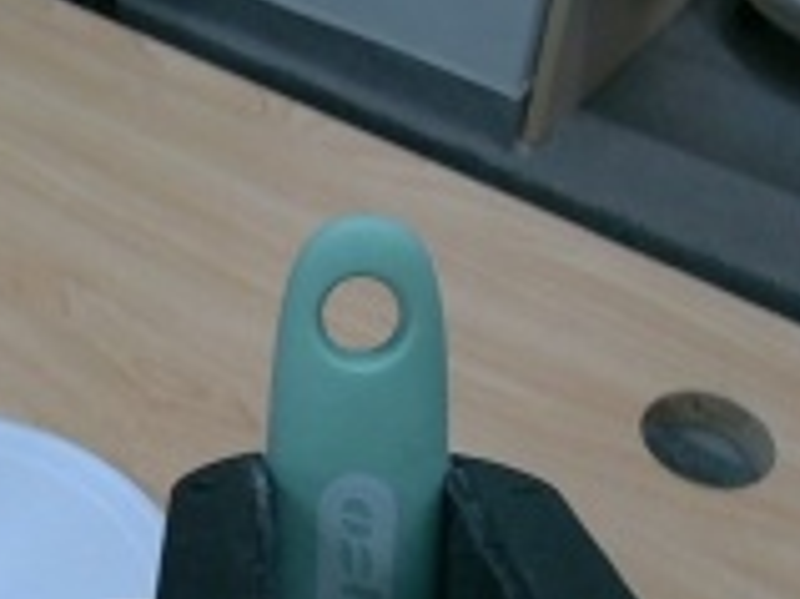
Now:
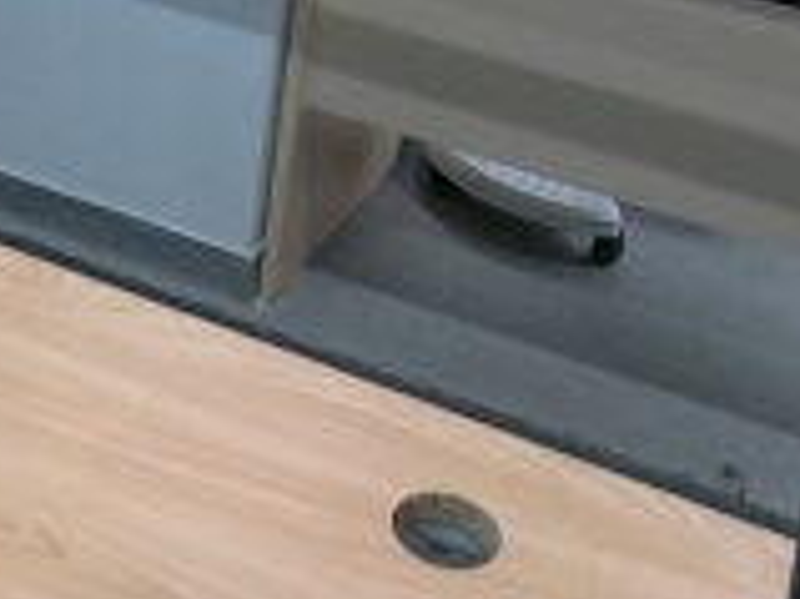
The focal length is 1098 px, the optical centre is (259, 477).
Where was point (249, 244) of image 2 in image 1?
[517, 82]
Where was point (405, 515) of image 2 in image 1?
[659, 417]
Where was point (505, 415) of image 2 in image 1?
[792, 290]
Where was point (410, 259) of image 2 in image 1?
[701, 104]
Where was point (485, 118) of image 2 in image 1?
out of view
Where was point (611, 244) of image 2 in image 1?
out of view
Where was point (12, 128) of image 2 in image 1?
out of view
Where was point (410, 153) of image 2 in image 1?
out of view
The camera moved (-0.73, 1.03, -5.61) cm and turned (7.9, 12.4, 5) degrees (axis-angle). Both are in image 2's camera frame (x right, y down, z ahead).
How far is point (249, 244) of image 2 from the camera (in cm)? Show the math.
In image 1: (517, 82)
Lens distortion: small
With the camera's turn undone = (517, 82) rotated by (-7.9, -12.4, -5) degrees = (243, 244)
Disparity in x = 243 - 249 = -6 px, too small to triangulate
Depth by eye ≈ 168.7 cm
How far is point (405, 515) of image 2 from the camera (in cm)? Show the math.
In image 1: (659, 417)
Lens distortion: small
With the camera's turn undone = (659, 417) rotated by (-7.9, -12.4, -5) degrees = (406, 545)
Disparity in y = 545 - 515 = 30 px
Pixels from centre = 545 - 477 = 68 px
Depth = (focal length × move down - pixels from centre × move ahead) / disparity = (1098 × 1.03 - 68 × (-5.61)) / 30 = (1130.94 - (-381.48)) / 30 = 1512.42 / 30 = 50.4 cm
